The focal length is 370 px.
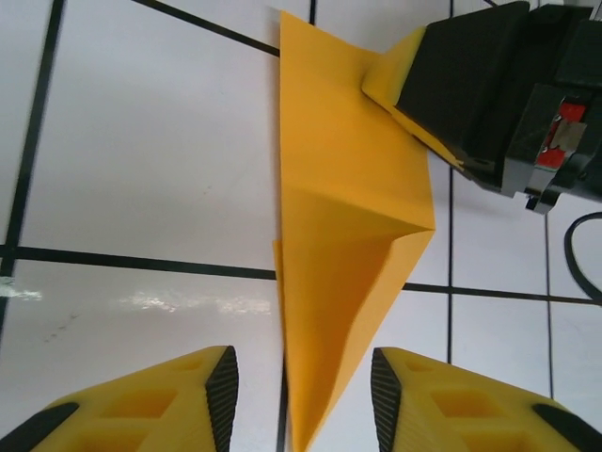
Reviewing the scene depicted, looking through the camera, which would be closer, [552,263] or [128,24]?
[128,24]

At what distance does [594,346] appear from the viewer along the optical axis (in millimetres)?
275

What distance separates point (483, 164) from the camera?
14.8cm

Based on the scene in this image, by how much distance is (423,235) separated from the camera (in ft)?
0.658

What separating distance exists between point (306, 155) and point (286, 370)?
94 mm

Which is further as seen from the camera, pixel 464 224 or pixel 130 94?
pixel 464 224

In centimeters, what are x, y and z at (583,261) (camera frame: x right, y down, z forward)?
(21.7, 2.5, 28.1)

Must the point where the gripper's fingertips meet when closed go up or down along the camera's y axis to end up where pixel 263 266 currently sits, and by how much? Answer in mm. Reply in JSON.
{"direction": "up", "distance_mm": 19}

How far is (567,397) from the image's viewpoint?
252mm

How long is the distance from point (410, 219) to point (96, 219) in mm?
147

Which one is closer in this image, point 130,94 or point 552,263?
point 130,94

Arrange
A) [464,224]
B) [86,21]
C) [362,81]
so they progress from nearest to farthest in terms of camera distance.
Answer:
[86,21] → [362,81] → [464,224]

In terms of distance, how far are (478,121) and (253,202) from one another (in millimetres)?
94

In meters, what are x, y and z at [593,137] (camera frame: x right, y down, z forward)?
(0.087, -0.027, 0.109)

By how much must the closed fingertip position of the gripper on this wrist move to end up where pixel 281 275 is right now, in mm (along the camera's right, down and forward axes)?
(-9, -14, 64)

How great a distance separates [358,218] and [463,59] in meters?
0.080

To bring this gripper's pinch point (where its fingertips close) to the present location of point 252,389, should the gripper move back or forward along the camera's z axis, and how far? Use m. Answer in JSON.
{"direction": "forward", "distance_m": 0.053}

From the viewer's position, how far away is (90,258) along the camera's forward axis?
125 millimetres

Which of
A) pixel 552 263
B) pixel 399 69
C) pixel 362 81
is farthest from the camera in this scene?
pixel 552 263

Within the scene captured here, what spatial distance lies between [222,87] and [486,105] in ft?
0.345

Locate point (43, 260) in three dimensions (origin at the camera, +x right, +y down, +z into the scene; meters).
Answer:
(-0.082, 0.010, 0.118)

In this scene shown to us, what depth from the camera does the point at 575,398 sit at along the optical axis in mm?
256

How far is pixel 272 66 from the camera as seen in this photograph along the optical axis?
0.546 ft

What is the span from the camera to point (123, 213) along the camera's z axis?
0.131 m

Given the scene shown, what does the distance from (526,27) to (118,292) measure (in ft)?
0.587

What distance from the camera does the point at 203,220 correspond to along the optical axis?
14.5cm

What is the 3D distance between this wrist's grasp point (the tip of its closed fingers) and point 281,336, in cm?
6.3
